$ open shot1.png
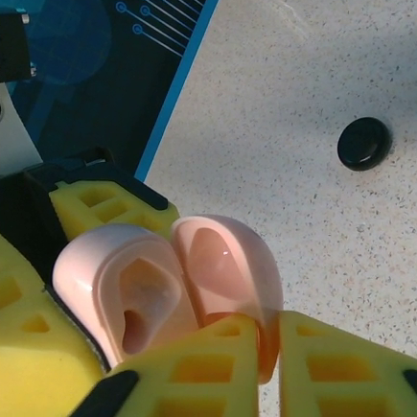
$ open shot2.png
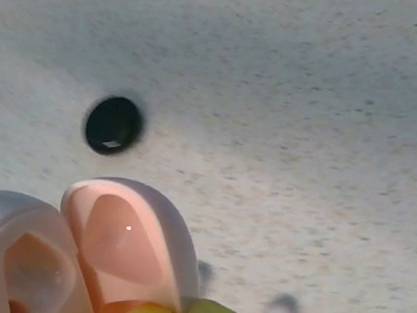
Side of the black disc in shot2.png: left.
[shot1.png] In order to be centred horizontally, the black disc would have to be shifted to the left.
